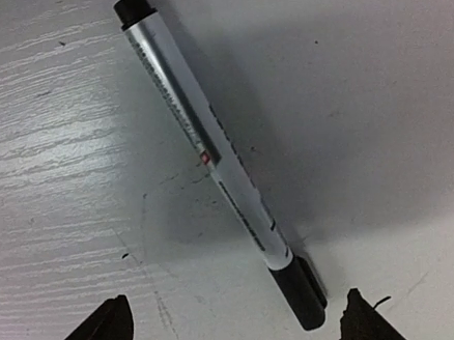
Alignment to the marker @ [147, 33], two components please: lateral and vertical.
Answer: 2.5 cm left, 7.3 cm up
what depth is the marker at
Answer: 8.9 cm
